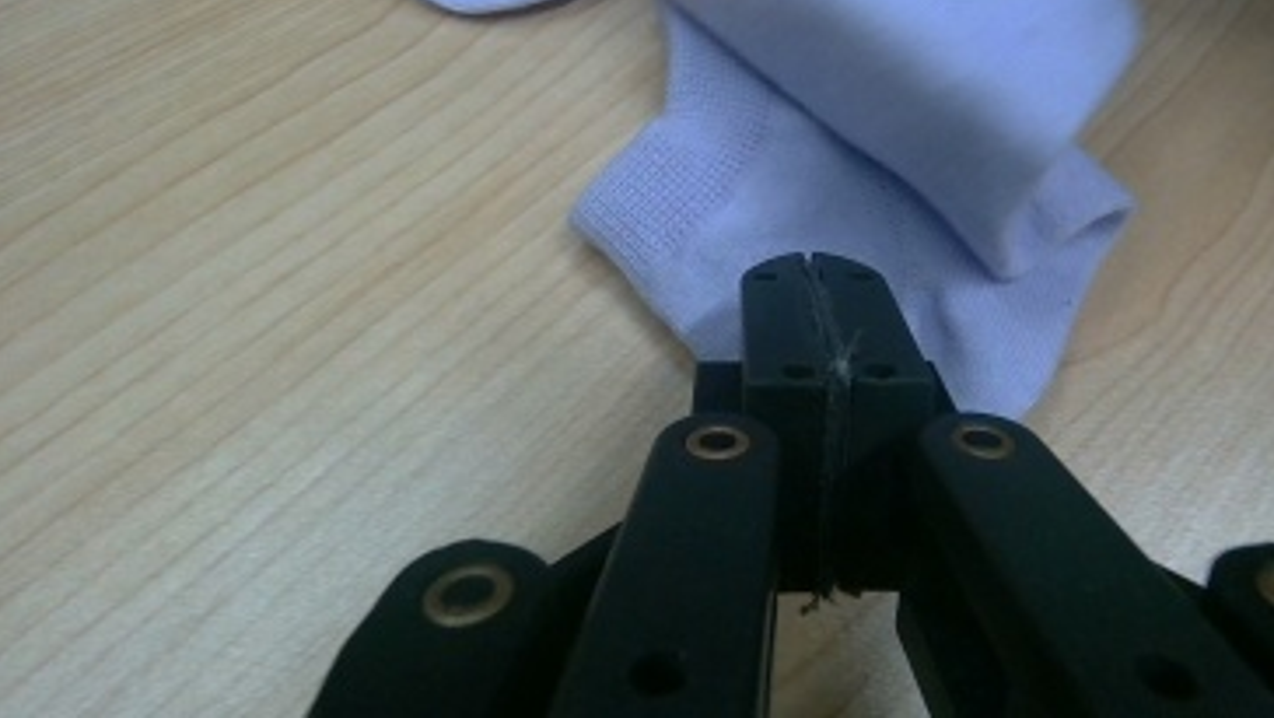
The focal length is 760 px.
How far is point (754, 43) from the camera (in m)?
0.116
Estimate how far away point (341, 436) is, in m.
0.108
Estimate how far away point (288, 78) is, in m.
0.138
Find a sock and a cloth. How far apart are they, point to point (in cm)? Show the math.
Sock: pixel (736, 183), depth ≈ 11.0 cm
Cloth: pixel (841, 141), depth ≈ 11.6 cm
Gap across the image ≈ 1.8 cm
Depth gap = 11.6 - 11.0 = 0.6 cm
Straight-line distance = sqrt(gap across the image^2 + depth gap^2) = sqrt(1.8^2 + 0.6^2) = 1.9 cm
